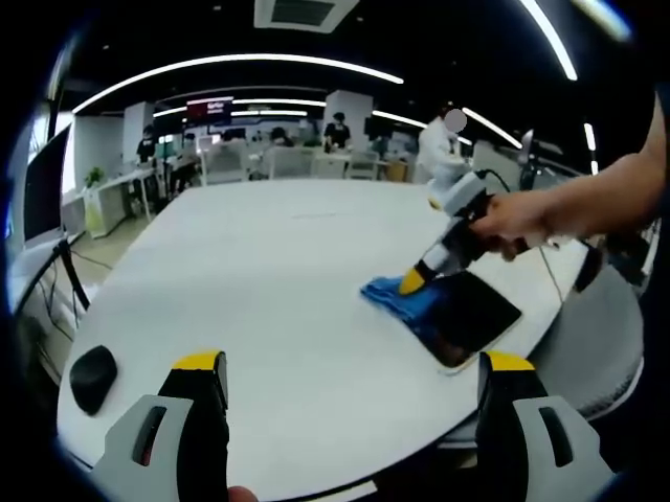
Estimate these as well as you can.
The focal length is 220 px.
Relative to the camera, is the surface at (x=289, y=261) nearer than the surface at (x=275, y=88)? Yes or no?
Yes.
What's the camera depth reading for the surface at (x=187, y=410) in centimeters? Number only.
4.8
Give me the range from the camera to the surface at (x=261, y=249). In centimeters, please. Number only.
44.9
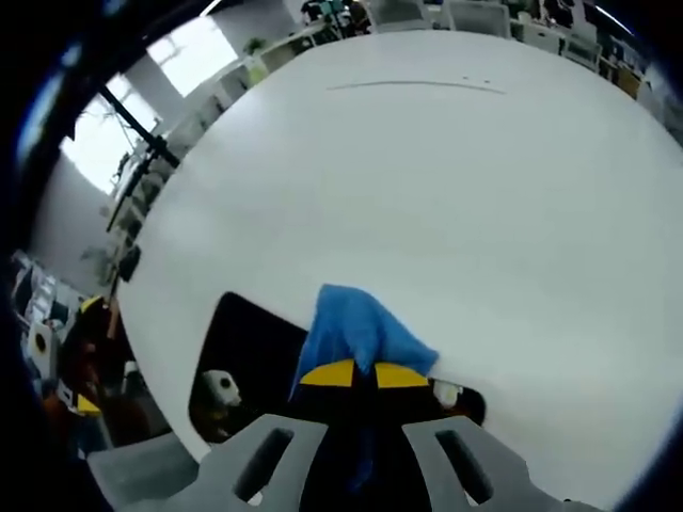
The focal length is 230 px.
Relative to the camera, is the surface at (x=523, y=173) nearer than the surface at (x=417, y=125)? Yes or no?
Yes.
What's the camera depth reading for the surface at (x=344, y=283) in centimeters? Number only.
16.1
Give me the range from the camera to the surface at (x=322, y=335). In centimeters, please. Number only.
11.8
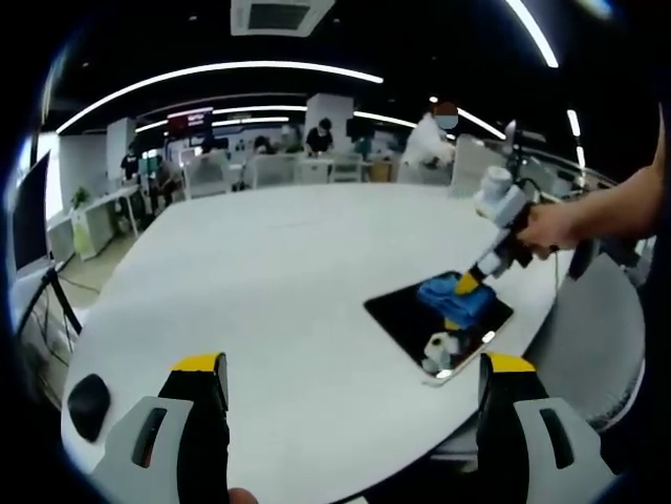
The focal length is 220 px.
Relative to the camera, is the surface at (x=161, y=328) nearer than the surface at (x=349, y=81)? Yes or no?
Yes.
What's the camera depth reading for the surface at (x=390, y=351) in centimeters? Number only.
25.7
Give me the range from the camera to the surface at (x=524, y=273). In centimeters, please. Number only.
43.8
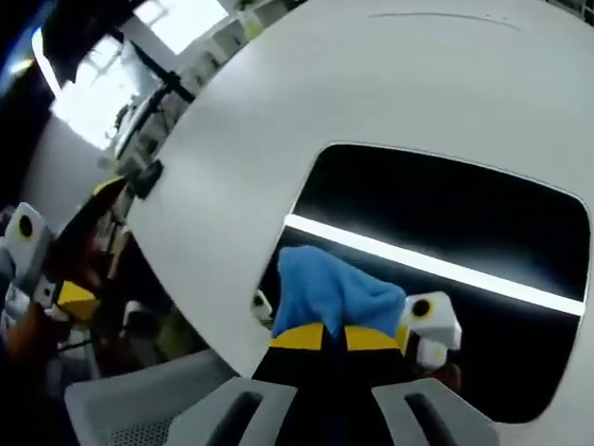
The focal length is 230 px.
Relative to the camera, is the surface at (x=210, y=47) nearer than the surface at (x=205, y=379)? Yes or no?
No.
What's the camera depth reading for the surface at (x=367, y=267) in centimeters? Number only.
13.1
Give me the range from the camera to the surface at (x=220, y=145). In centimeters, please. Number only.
30.1
